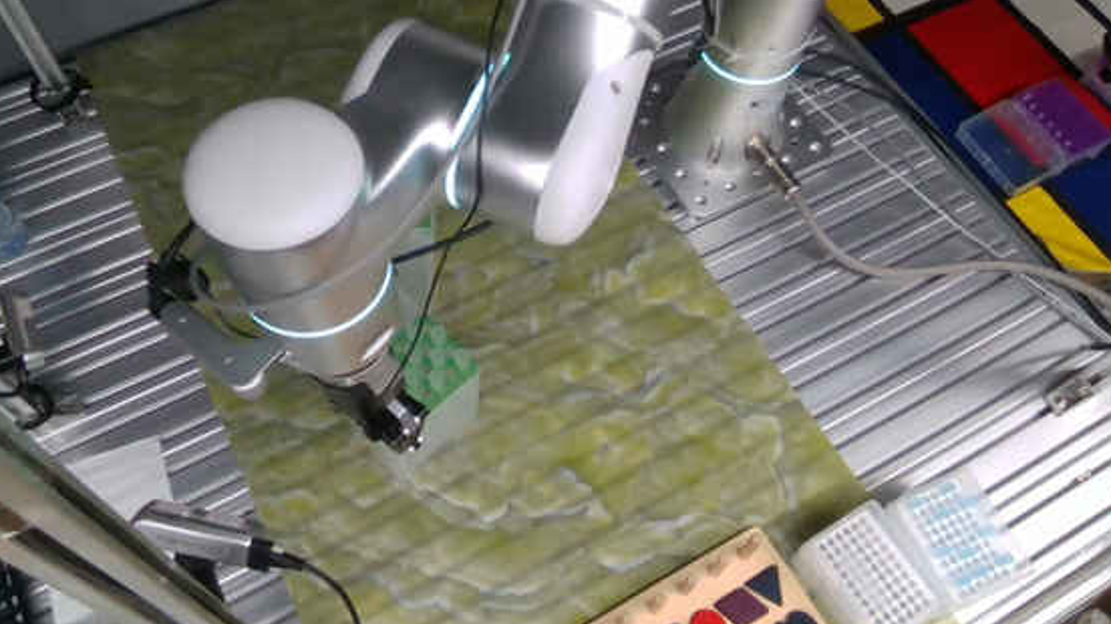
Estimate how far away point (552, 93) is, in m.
0.528
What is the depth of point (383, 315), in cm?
61.6
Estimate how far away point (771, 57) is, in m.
1.041
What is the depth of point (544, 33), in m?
0.530
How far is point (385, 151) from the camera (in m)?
0.504
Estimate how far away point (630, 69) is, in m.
0.533
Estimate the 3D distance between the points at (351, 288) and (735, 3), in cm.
64.3
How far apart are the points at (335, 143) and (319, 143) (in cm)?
0.8
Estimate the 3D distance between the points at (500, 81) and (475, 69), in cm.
1.7
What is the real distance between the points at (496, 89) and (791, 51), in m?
0.622
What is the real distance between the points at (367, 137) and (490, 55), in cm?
10.6
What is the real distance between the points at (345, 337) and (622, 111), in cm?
22.4
